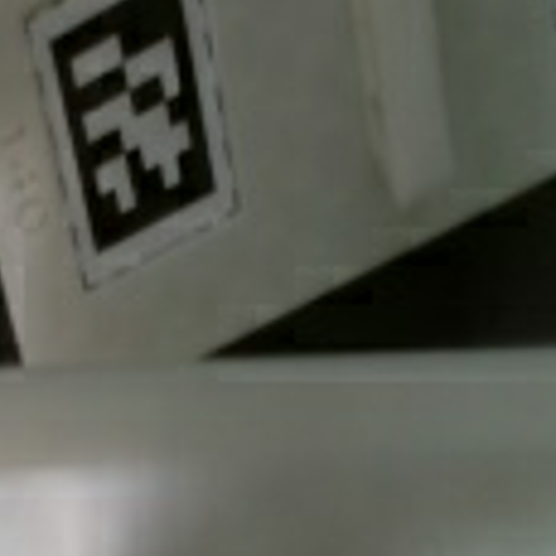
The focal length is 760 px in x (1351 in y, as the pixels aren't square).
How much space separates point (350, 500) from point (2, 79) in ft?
0.226

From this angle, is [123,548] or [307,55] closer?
[123,548]

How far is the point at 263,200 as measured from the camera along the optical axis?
0.119 m

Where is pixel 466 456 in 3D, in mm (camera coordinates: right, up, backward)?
(17, -9, -73)

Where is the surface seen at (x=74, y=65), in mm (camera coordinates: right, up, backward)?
(-30, 18, -113)

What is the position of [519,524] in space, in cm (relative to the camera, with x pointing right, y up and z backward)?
(2.2, -1.3, -7.5)

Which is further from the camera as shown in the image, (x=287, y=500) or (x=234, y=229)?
(x=234, y=229)

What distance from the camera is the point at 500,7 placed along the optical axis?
117mm

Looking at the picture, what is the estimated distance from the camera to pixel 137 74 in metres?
0.114

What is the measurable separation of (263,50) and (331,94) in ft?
0.036

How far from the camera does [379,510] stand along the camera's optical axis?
0.073 m

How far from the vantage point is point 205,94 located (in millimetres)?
116

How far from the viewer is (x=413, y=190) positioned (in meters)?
0.103

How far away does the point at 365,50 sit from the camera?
110mm

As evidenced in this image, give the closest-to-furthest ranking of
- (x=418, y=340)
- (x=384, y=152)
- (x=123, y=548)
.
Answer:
1. (x=123, y=548)
2. (x=384, y=152)
3. (x=418, y=340)

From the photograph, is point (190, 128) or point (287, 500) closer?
point (287, 500)

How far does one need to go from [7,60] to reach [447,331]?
79mm

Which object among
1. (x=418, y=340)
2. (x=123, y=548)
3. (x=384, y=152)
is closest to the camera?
(x=123, y=548)

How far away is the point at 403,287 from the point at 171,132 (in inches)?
1.73

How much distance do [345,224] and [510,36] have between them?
28 millimetres

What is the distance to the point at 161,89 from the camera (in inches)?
4.53

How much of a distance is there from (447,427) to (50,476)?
3.7cm

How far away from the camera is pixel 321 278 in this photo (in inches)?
4.83
